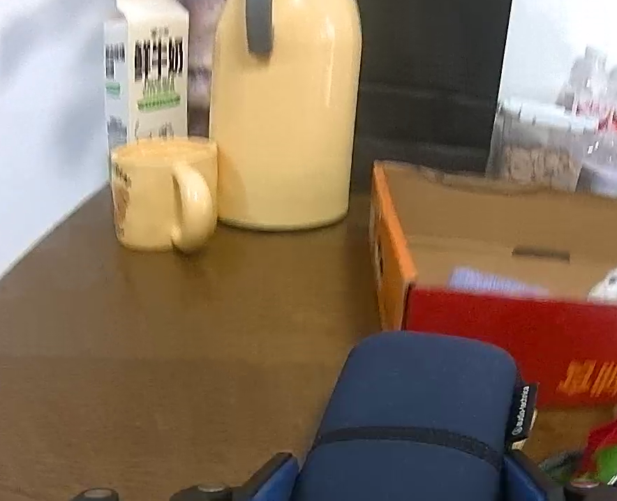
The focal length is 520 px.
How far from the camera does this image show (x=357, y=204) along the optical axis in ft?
1.81

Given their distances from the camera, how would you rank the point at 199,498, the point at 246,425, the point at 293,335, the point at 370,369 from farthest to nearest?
the point at 293,335 > the point at 246,425 > the point at 370,369 > the point at 199,498

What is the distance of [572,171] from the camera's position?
1.844 feet

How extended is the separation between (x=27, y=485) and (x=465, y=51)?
562mm

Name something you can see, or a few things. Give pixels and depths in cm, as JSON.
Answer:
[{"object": "brown table", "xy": [125, 370], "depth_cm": 27.9}, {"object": "dark blue pouch", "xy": [418, 425], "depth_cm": 13.2}]

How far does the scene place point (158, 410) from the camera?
0.25 meters

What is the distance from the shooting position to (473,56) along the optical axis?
541 mm

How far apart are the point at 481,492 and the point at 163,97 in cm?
50.6

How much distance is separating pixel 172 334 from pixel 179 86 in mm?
318

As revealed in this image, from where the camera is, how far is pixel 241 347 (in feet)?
0.99

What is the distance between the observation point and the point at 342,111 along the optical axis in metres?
0.47

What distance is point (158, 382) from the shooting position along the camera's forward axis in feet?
0.89

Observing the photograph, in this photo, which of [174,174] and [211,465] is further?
[174,174]

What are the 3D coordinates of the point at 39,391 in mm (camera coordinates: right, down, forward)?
(-154, 71, 258)

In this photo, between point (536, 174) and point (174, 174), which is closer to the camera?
point (174, 174)

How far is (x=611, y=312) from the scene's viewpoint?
21.7 centimetres

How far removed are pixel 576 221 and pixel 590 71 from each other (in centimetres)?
32.8

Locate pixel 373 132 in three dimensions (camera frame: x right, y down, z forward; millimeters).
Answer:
(71, -136, 586)
